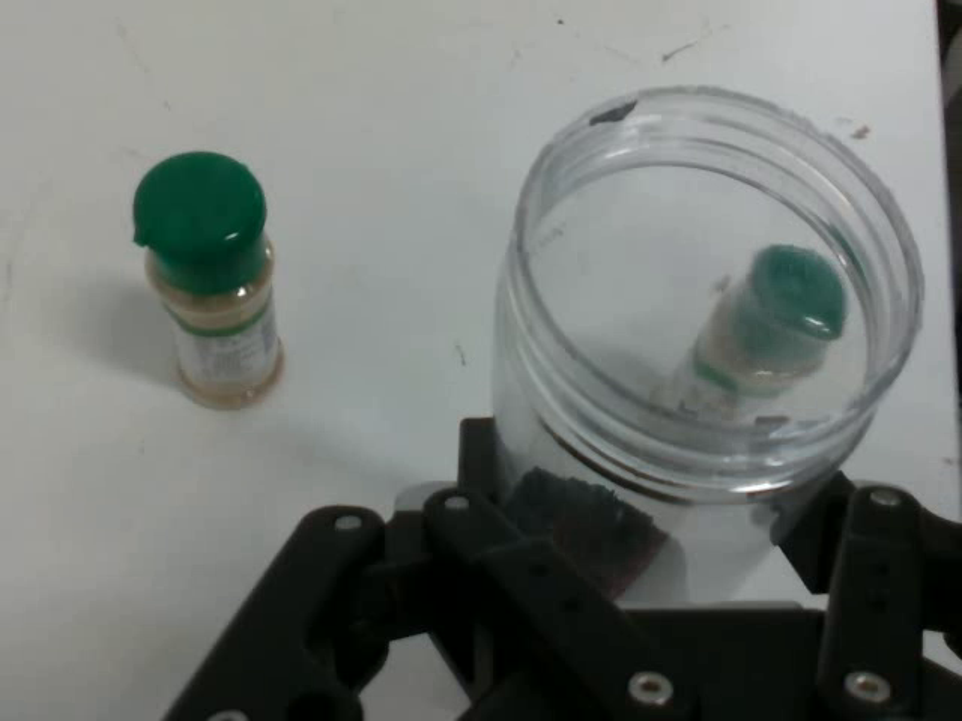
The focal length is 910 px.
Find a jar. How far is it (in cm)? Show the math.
Position in the image: (199, 203)
Endpoints: (156, 289), (273, 270)
Apparent size = √((273 - 156)² + (289 - 270)²) = 119 px
Real size ≈ 3.5 cm
Depth = focal length × real size / apparent size = 910 × 3.5 / 119 = 26.8 cm
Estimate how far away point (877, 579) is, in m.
0.118
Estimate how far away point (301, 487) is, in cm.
33.0
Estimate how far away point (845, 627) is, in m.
0.107
